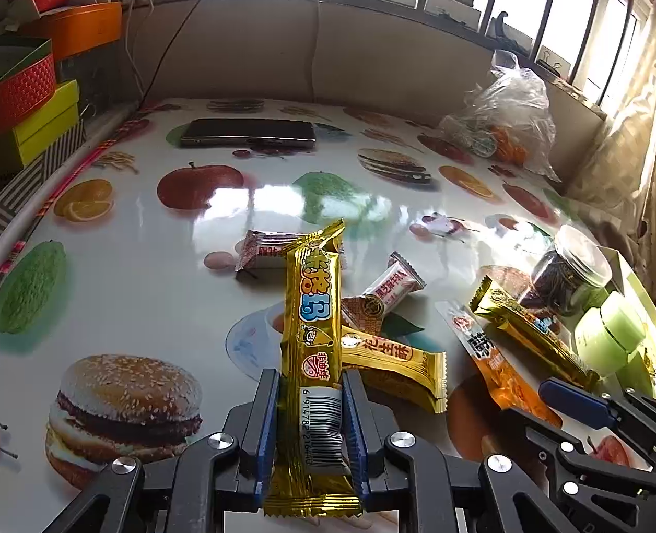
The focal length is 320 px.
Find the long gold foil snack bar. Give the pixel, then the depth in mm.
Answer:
[312, 323], 124 mm

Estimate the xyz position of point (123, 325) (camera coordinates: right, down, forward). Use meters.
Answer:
(-0.123, 0.033, 0.163)

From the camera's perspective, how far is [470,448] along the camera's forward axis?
0.149 meters

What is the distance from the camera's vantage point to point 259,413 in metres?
0.087

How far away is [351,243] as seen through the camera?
25.1 cm

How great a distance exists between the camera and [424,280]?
238 mm

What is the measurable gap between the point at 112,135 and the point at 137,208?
218 mm

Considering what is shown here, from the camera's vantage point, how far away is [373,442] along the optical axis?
0.243ft

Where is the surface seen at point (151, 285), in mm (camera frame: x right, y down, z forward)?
(-115, 11, 187)

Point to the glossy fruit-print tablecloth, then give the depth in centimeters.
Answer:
(142,282), 18.8 centimeters

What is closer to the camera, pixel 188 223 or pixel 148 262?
pixel 148 262

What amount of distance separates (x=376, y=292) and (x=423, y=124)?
18.72 inches

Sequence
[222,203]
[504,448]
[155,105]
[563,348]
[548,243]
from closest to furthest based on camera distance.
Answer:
[504,448] → [563,348] → [222,203] → [548,243] → [155,105]

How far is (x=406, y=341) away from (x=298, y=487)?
126mm

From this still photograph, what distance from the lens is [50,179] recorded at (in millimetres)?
266

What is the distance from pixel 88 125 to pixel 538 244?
661 millimetres

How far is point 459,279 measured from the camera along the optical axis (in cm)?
24.8

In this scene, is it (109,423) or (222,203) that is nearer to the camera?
(109,423)

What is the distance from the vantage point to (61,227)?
0.683 ft
